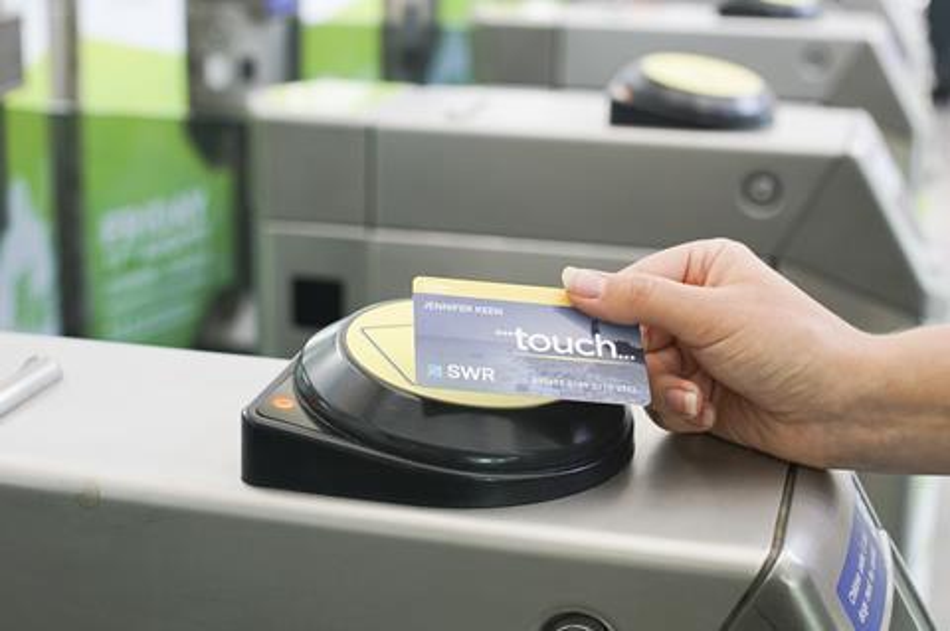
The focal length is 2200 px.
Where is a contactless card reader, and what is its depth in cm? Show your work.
Pixel: (420, 428)
Opposite edges: (250, 408), (630, 455)
Size in pixels = sqrt((630 - 250)**2 + (455 - 408)**2) = 383 px
True size ~ 13.4 cm
Depth = focal length * true size / size in pixels = 2200 * 13.4 / 383 = 77.0 cm
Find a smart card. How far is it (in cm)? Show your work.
Pixel: (523, 345)
Opposite edges: (414, 319), (646, 372)
Size in pixels = sqrt((646 - 414)**2 + (372 - 319)**2) = 238 px
True size ~ 8.5 cm
Depth = focal length * true size / size in pixels = 2200 * 8.5 / 238 = 78.6 cm
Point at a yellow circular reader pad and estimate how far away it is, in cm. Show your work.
Pixel: (398, 359)
Opposite edges: (349, 325), (543, 404)
Size in pixels = sqrt((543 - 349)**2 + (404 - 325)**2) = 209 px
True size ~ 7.7 cm
Depth = focal length * true size / size in pixels = 2200 * 7.7 / 209 = 81.1 cm
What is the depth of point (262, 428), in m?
0.770
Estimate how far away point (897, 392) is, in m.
0.833
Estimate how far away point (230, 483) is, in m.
0.777
